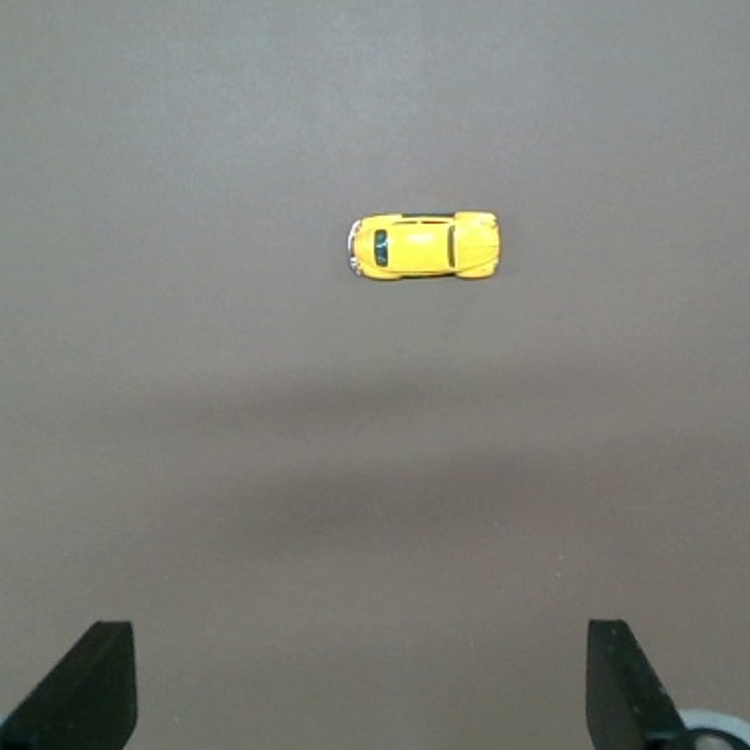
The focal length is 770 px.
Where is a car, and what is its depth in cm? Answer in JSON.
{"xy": [422, 244], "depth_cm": 54.2}
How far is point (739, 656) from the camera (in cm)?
65.6
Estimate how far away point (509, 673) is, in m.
0.65
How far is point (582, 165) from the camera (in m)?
0.57
